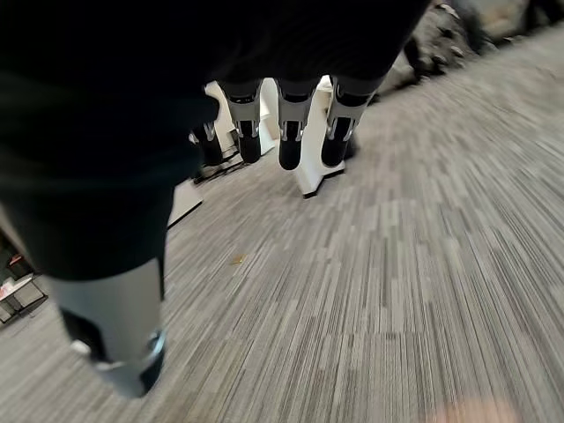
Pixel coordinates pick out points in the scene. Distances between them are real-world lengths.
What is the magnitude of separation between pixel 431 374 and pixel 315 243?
901mm

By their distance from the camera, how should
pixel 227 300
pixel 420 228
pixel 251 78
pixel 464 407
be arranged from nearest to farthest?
pixel 251 78
pixel 464 407
pixel 420 228
pixel 227 300

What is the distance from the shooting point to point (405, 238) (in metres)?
1.17

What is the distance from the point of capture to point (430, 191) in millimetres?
1380

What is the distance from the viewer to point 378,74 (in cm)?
7.0

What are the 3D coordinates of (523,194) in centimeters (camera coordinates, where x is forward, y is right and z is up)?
(103.4, 95.4, 11.3)

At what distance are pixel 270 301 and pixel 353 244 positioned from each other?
0.48 m

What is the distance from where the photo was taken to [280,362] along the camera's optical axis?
0.92 m

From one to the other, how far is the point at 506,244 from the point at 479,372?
1.529 feet

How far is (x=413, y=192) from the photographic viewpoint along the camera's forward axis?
4.791 ft

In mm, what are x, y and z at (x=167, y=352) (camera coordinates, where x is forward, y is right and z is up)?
(1310, -466, -601)

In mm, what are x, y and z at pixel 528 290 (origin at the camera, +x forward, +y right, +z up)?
(710, 671, -169)

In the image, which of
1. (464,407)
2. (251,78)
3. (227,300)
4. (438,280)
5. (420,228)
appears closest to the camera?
(251,78)

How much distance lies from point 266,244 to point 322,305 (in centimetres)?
79.3

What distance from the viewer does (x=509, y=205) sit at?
3.338ft

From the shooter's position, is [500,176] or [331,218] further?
[331,218]

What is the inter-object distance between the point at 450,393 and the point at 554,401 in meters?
0.18

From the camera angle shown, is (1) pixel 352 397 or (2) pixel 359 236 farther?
(2) pixel 359 236

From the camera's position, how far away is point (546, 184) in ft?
3.30

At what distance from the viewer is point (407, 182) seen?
1591mm

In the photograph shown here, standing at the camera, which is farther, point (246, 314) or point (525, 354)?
point (246, 314)

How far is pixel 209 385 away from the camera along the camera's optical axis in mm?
997

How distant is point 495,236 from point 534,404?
562 millimetres
